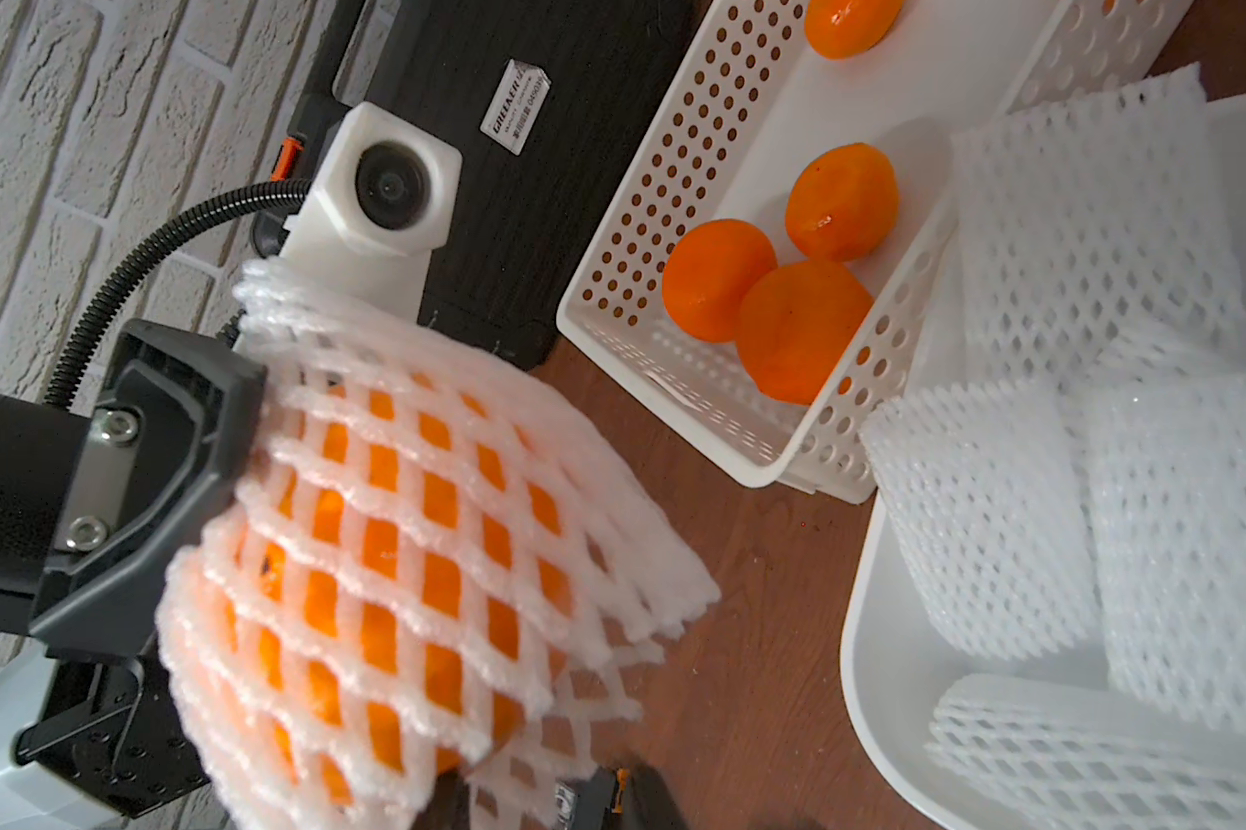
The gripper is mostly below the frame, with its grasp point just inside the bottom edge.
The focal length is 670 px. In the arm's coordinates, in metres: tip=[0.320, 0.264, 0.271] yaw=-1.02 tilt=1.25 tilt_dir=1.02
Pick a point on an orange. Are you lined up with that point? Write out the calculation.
Orange: at (805, 309)
Going straight down, the gripper lands at: (553, 810)
Error right in the image ≈ -0.046 m (as if seen from straight overhead; perspective puts the point's pixel right of the landing spot)
Error up in the image ≈ 0.215 m
Image right, in the arm's axes = (cos(yaw), sin(yaw)) = (cos(-1.02), sin(-1.02)) = (0.523, -0.852)
Image up, in the arm's axes = (-sin(yaw), cos(yaw)) = (0.852, 0.523)
Move = error right * image right + error up * image up = -0.046 * (0.523, -0.852) + 0.215 * (0.852, 0.523) = (0.159, 0.152) m
Target = tip + move = (0.320, 0.264) + (0.159, 0.152) = (0.479, 0.416) m
Distance to move = sqrt(0.159^2 + 0.152^2) = 0.220 m
Lined up (within 0.02 m)? 0.220 >= 0.02, so no
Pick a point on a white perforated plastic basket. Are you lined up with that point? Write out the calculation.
White perforated plastic basket: at (992, 47)
Going straight down, the gripper lands at: (553, 810)
Error right in the image ≈ 0.058 m
Error up in the image ≈ 0.341 m
Image right, in the arm's axes = (cos(yaw), sin(yaw)) = (cos(-1.02), sin(-1.02)) = (0.523, -0.852)
Image up, in the arm's axes = (-sin(yaw), cos(yaw)) = (0.852, 0.523)
Move = error right * image right + error up * image up = 0.058 * (0.523, -0.852) + 0.341 * (0.852, 0.523) = (0.321, 0.129) m
Target = tip + move = (0.320, 0.264) + (0.321, 0.129) = (0.641, 0.393) m
Distance to move = sqrt(0.321^2 + 0.129^2) = 0.346 m
Lined up (within 0.02 m)? 0.346 >= 0.02, so no
